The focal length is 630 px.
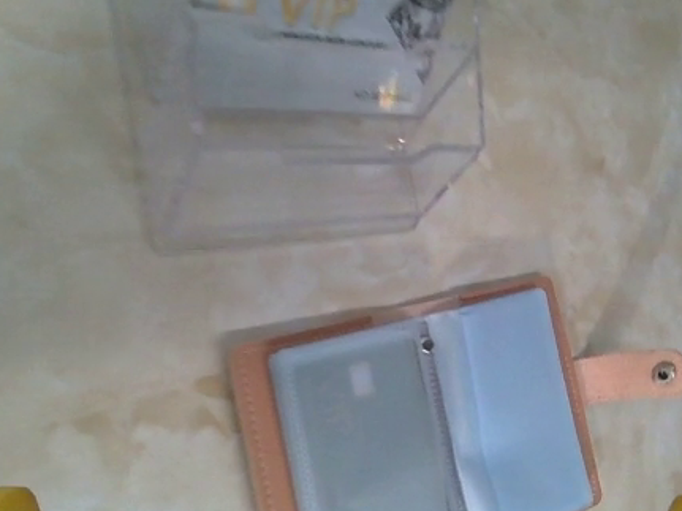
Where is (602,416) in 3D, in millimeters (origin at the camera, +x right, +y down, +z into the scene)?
(124, 77, 290)

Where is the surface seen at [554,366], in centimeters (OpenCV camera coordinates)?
(9.2, 4.8, 26.4)

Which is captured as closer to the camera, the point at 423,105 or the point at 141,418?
the point at 141,418

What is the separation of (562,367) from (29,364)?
21.2 cm

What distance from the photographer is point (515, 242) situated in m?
0.28

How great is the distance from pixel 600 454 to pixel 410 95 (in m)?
0.19

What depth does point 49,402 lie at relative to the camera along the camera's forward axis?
17.0cm

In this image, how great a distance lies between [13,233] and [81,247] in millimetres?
18

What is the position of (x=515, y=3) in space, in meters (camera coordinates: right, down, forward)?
(0.085, -0.123, 0.311)

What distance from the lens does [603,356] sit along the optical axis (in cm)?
28.5

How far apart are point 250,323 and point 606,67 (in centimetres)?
25.6

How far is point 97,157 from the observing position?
19.0 cm

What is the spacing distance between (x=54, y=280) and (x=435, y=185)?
0.15 meters

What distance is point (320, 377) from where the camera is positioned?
7.87 inches

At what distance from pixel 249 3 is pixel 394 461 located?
0.15m

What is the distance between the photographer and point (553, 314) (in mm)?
278

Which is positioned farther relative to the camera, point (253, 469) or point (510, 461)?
point (510, 461)

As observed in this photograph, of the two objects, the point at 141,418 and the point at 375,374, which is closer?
the point at 141,418

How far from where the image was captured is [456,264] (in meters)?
0.26

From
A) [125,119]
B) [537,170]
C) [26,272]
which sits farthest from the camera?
[537,170]

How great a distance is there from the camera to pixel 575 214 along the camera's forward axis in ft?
1.00

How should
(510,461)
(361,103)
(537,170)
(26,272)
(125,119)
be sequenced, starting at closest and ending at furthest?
(26,272) → (125,119) → (361,103) → (510,461) → (537,170)

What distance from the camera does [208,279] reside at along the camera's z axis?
0.20m
